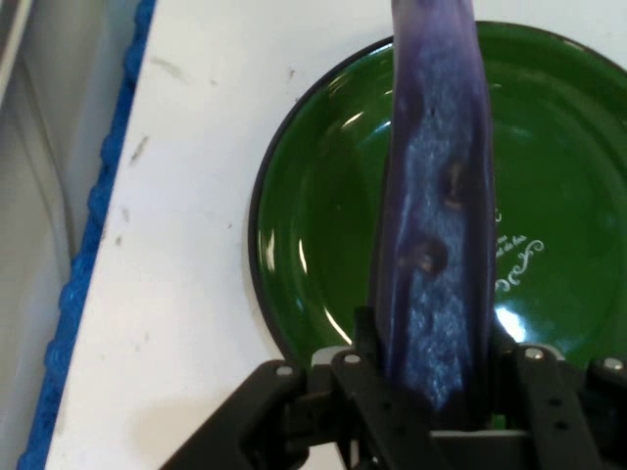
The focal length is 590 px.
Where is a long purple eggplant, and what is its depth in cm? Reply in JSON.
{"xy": [432, 288], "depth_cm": 15.3}
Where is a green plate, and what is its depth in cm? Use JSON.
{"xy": [558, 95], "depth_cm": 32.0}
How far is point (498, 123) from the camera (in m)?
0.33
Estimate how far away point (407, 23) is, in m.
0.17
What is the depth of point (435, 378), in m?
0.15
